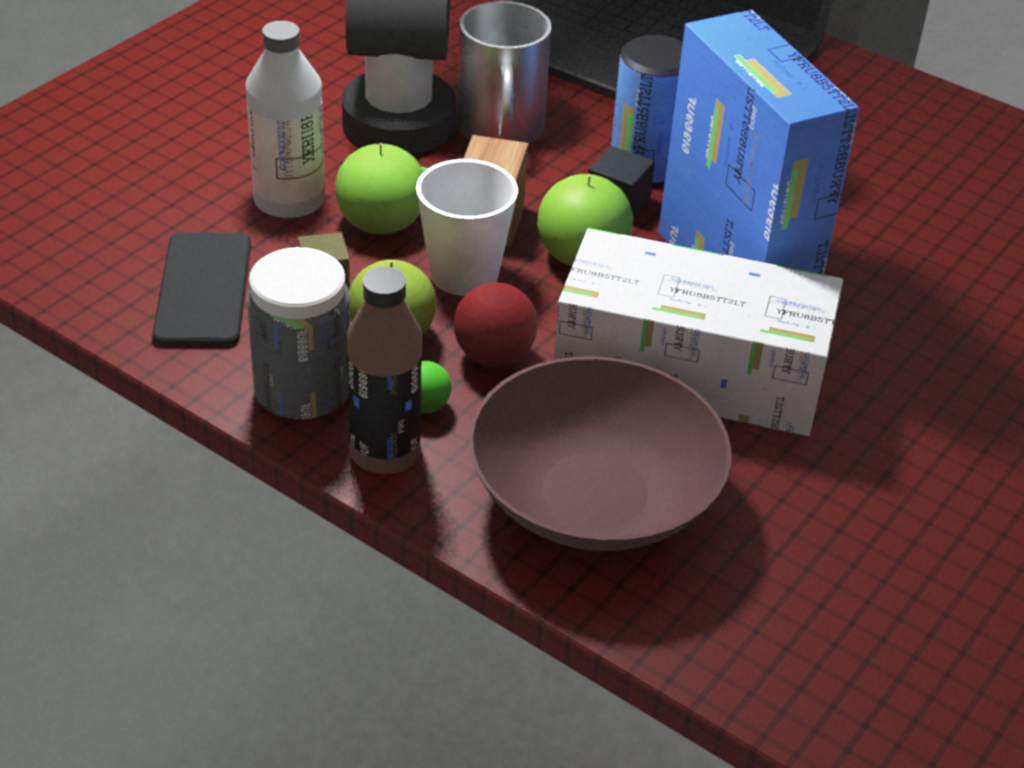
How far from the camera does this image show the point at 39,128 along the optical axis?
1575 mm

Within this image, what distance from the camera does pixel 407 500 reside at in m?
1.241

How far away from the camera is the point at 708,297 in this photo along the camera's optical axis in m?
1.302

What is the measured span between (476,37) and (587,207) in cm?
27.1

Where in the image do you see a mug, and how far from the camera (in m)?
(503, 73), 1.512 m

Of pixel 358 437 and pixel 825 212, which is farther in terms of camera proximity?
pixel 825 212

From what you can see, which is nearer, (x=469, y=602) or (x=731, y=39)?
(x=469, y=602)

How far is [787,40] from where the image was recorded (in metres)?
1.730

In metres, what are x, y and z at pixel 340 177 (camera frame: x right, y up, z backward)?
(-0.146, 0.176, -1.446)

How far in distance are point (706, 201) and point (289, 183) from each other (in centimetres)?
36.0

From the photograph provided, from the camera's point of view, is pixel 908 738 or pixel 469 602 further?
pixel 469 602

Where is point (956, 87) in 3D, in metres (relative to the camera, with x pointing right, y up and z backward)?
(0.447, 0.298, -1.702)

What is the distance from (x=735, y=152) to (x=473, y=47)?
12.06 inches

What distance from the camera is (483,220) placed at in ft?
4.453

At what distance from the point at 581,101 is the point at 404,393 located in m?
0.541

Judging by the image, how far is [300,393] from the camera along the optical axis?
1274 mm

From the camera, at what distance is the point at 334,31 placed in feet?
5.669

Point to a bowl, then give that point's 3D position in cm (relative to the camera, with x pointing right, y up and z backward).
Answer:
[599, 452], at (6.6, -5.2, -128.2)

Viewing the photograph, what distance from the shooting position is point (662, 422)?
1.281 m
